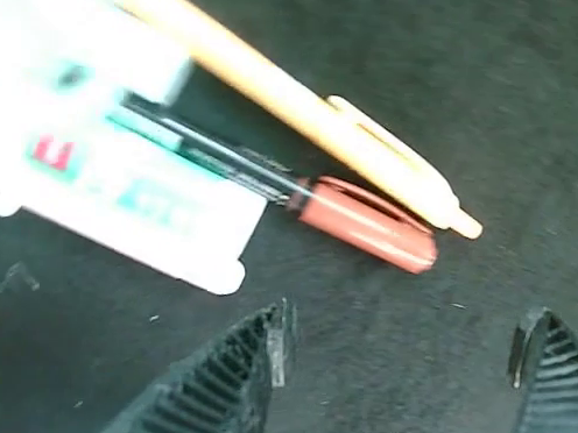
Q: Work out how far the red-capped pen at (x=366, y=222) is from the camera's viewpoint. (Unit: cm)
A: 16.2 cm.
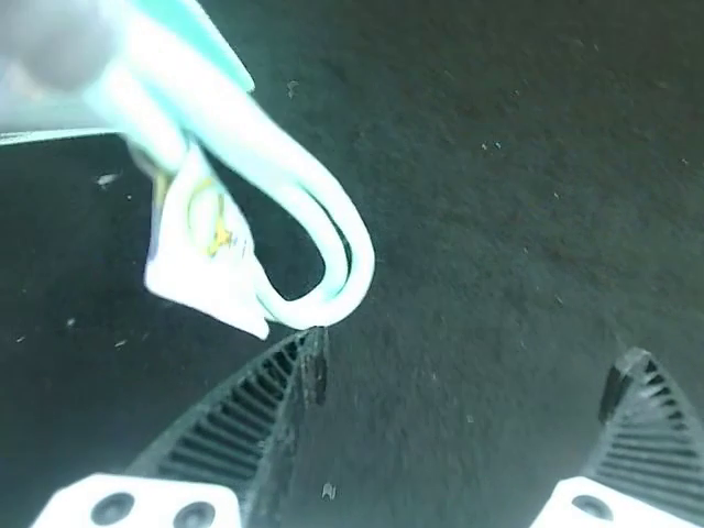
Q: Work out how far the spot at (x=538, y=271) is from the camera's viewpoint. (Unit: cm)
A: 22.7 cm.
